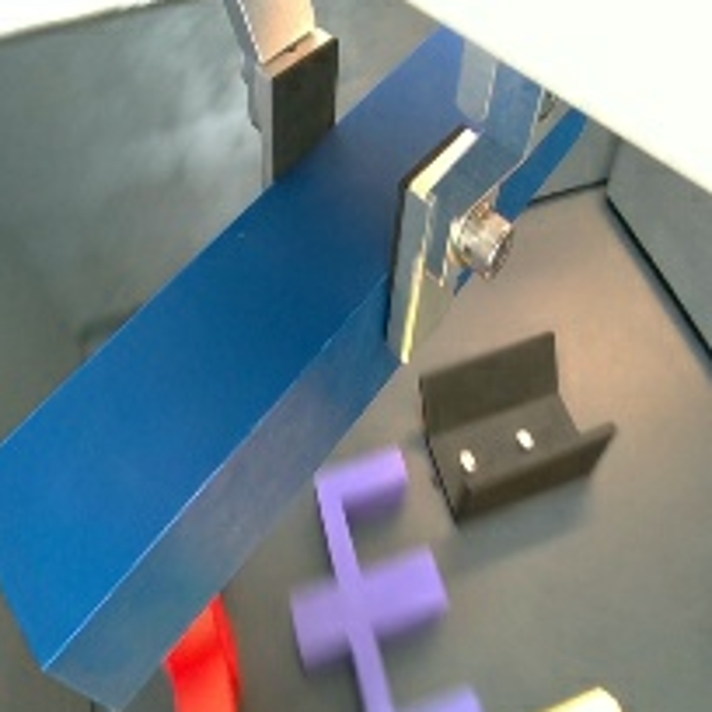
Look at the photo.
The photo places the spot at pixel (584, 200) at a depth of 60.1cm.
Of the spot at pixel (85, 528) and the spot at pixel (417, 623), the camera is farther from the spot at pixel (417, 623).
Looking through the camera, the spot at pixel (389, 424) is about 46.5cm away.
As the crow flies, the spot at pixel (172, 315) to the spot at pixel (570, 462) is 35.2cm.
